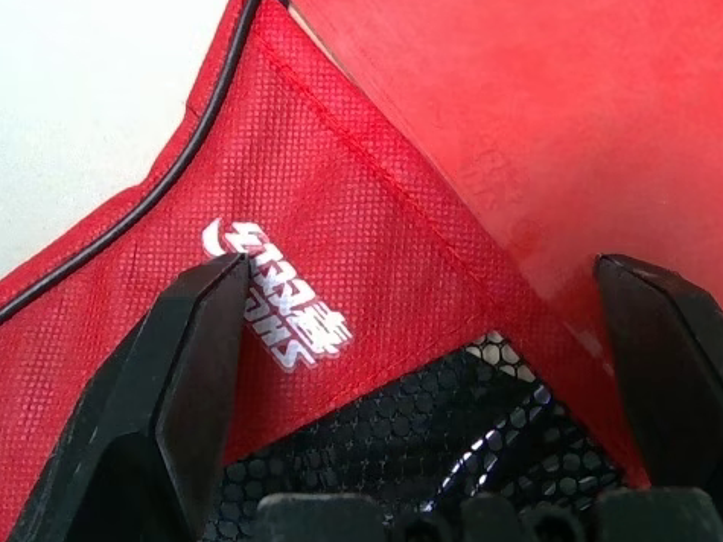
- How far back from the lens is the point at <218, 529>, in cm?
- About 12.4 centimetres
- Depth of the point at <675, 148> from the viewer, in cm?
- About 12.0 centimetres
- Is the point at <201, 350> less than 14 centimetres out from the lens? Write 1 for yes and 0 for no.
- 1
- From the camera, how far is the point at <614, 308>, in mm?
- About 109 millimetres
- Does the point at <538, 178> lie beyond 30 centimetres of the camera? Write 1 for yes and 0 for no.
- 0
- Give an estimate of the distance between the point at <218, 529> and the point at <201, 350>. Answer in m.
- About 0.052 metres
